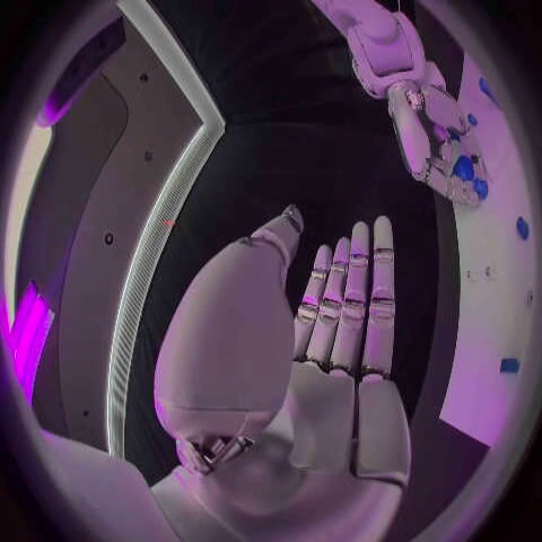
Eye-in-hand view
Tell me the distance from the viewpoint to point (160,239). I need it in cm.
around 108.2 centimetres

In this picture, how far from the camera is point (304,138), in cm?
around 85.5 centimetres

Point (216,127) nearer to the lens than point (175,229)?
no

depth of point (150,165)
I need it in cm.
around 93.5 centimetres

Point (199,246) is how far from point (175,229), in cm?
around 40.5 centimetres

